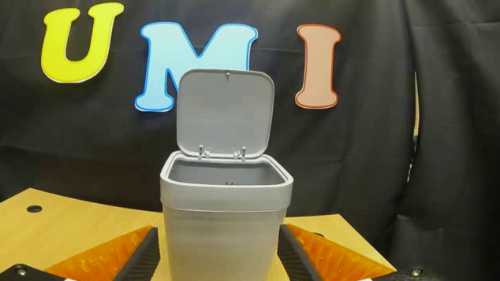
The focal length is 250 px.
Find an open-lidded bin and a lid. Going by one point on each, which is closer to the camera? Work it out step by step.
Open-lidded bin: pixel (204, 196), depth: about 31.8 cm
Lid: pixel (225, 96), depth: about 48.5 cm
Depths: 31.8 < 48.5
Answer: open-lidded bin
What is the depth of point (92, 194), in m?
0.75
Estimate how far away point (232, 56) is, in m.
0.69
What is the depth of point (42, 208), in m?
0.61
